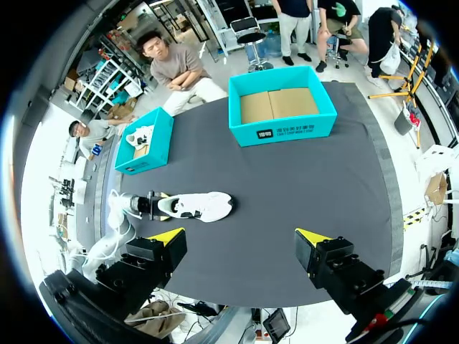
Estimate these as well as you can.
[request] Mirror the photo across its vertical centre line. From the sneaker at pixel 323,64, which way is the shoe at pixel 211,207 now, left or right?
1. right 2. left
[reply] 1.
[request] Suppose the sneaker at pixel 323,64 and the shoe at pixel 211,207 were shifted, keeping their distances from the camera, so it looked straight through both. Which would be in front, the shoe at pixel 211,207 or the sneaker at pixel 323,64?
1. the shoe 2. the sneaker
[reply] 1.
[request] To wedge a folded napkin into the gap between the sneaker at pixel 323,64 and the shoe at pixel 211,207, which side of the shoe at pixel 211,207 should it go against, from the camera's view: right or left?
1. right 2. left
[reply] 1.
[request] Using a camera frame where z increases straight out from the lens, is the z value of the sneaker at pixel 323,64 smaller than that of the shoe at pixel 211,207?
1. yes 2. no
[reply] 2.
